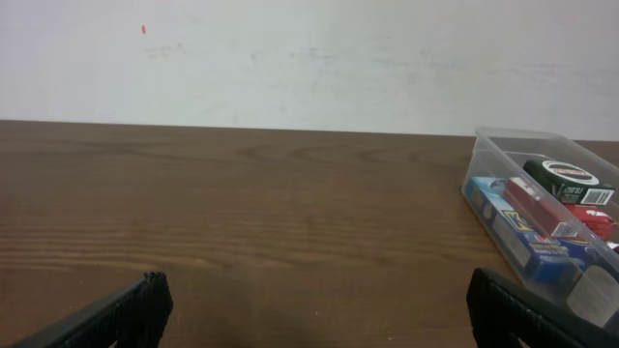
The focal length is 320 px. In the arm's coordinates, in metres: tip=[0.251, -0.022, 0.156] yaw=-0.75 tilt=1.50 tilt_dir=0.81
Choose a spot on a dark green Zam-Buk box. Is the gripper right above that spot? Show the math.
Dark green Zam-Buk box: at (574, 187)
Spot straight below the gripper: below the image
Offset right in the image ≈ 0.292 m
Offset up in the image ≈ 0.216 m
Image right, in the arm's axes = (cos(yaw), sin(yaw)) = (cos(-0.75), sin(-0.75)) = (0.732, -0.682)
Image up, in the arm's axes = (-sin(yaw), cos(yaw)) = (0.682, 0.732)
Move = offset right · image right + offset up · image up = 0.292 · (0.732, -0.682) + 0.216 · (0.682, 0.732) = (0.361, -0.041) m
New position = tip + move = (0.251, -0.022) + (0.361, -0.041) = (0.612, -0.063) m
Length of the move = √(0.361² + (-0.041)²) = 0.363 m
Lined up (within 0.02 m)? 0.363 ≥ 0.02, so no
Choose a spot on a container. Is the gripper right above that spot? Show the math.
Container: at (566, 269)
Spot straight below the gripper: below the image
Offset right in the image ≈ 0.261 m
Offset up in the image ≈ 0.148 m
Image right, in the arm's axes = (cos(yaw), sin(yaw)) = (cos(-0.75), sin(-0.75)) = (0.732, -0.682)
Image up, in the arm's axes = (-sin(yaw), cos(yaw)) = (0.682, 0.732)
Move = offset right · image right + offset up · image up = 0.261 · (0.732, -0.682) + 0.148 · (0.682, 0.732) = (0.292, -0.070) m
New position = tip + move = (0.251, -0.022) + (0.292, -0.070) = (0.543, -0.092) m
Length of the move = √(0.292² + (-0.070)²) = 0.300 m
Lined up (within 0.02 m)? 0.300 ≥ 0.02, so no
